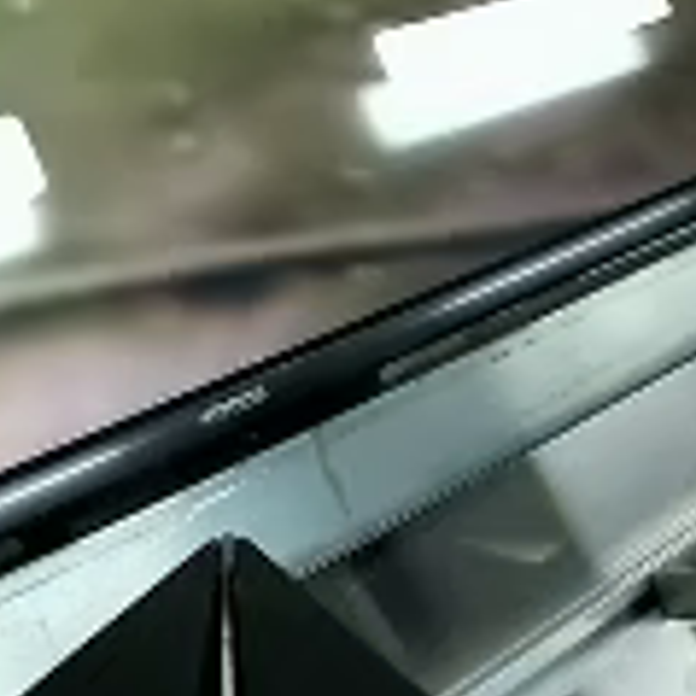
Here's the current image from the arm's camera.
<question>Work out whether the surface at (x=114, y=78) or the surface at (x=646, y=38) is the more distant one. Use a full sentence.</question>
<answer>Depth comparison of the surface at (x=114, y=78) and the surface at (x=646, y=38): the farther is the surface at (x=646, y=38).</answer>
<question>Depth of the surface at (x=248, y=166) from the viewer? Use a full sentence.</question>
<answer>The distance from the camera to the surface at (x=248, y=166) is 46.7 cm.</answer>
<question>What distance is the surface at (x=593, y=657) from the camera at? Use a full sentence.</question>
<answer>The depth at the surface at (x=593, y=657) is 46.9 cm.</answer>
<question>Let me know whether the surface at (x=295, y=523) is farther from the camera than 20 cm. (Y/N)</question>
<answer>Y</answer>
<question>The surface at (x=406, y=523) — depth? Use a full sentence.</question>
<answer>The distance between the lens and the surface at (x=406, y=523) is 45.7 cm.</answer>
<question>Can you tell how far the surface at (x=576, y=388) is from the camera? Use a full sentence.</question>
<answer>The surface at (x=576, y=388) has a depth from the camera of 52.2 cm.</answer>
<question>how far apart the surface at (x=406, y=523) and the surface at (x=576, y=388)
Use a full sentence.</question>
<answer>The actual distance between the surface at (x=406, y=523) and the surface at (x=576, y=388) is close to 10.0 cm.</answer>
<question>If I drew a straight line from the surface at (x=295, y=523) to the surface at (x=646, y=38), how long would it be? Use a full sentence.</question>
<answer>The distance from the surface at (x=295, y=523) to the surface at (x=646, y=38) is 30.1 cm.</answer>
